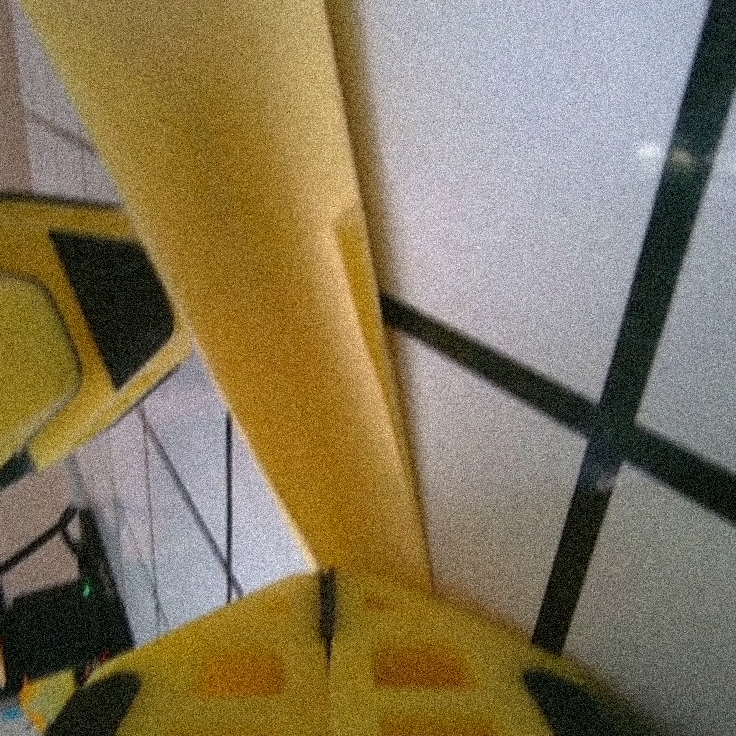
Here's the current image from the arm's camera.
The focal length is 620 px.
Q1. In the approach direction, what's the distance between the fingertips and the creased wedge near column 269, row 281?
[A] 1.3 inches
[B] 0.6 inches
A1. [B] 0.6 inches

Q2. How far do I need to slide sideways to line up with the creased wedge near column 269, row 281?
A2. 0.3 inches to the left.

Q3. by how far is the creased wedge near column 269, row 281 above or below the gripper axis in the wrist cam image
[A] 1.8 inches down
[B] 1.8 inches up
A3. [B] 1.8 inches up

